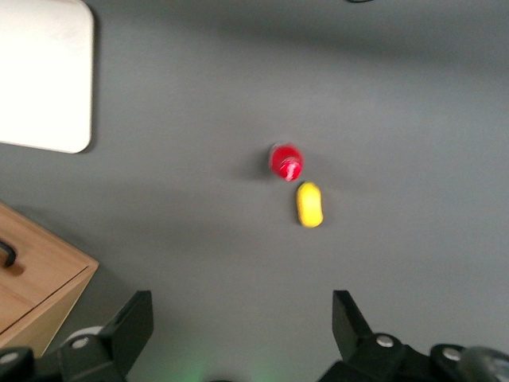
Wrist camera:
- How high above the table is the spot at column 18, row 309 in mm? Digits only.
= 183
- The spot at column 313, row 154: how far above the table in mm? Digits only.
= 0
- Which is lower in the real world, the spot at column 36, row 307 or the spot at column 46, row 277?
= spot at column 46, row 277
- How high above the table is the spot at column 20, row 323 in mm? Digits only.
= 200
